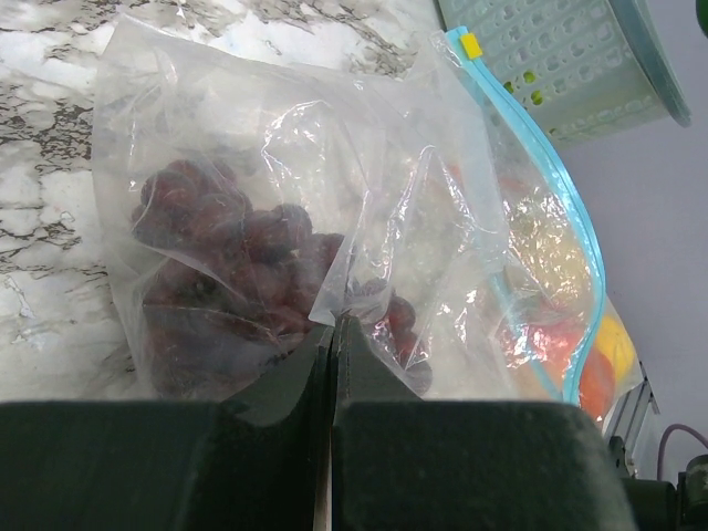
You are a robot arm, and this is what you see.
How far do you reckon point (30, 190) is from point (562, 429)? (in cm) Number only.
20

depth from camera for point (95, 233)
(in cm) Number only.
18

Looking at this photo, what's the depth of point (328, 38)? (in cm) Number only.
32

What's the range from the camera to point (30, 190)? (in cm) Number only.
17

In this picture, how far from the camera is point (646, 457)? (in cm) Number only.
63

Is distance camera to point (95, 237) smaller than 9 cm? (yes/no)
No.

